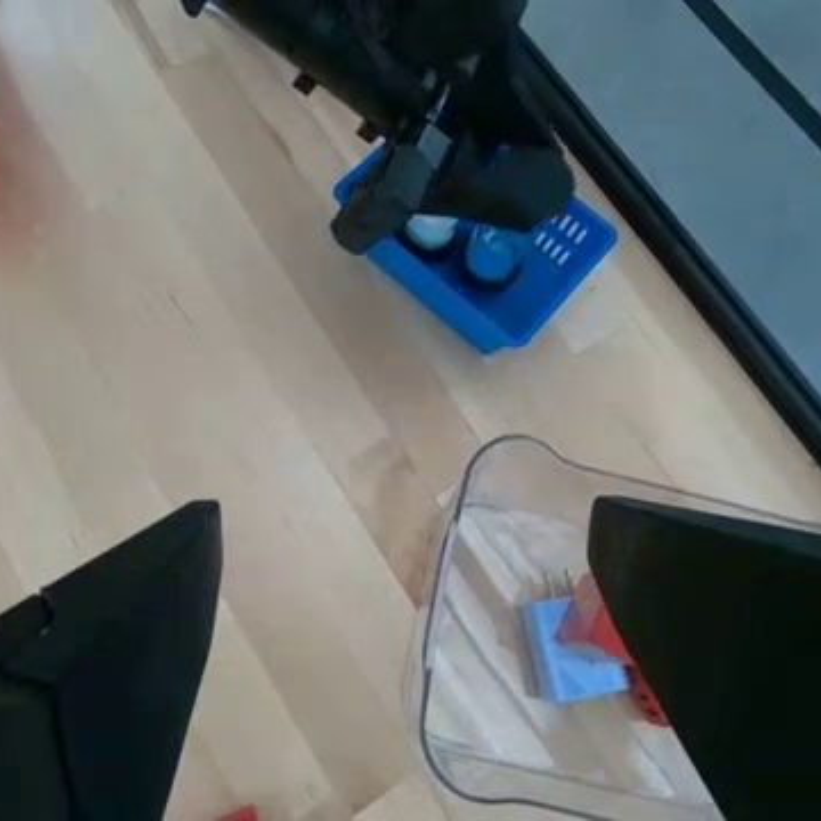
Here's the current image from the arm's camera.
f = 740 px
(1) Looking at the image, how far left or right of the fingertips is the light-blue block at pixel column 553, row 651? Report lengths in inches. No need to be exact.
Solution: Right 4 inches.
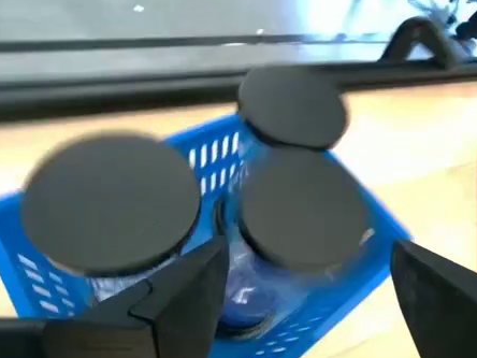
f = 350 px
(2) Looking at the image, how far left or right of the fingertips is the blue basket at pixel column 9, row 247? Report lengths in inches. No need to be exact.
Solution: Left 4 inches.
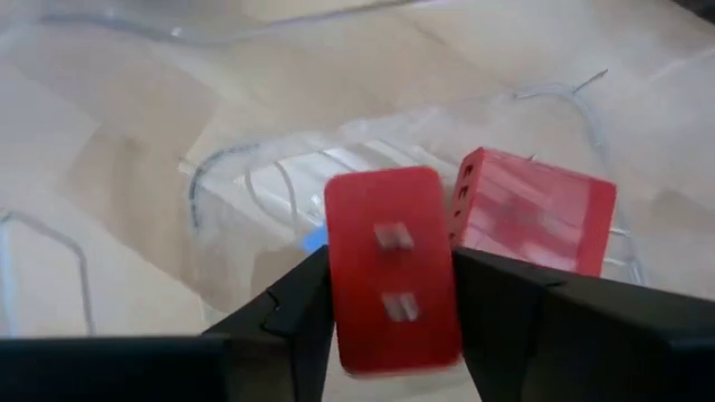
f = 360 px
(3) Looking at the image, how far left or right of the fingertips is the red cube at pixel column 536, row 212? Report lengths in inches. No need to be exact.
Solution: Right 2 inches.
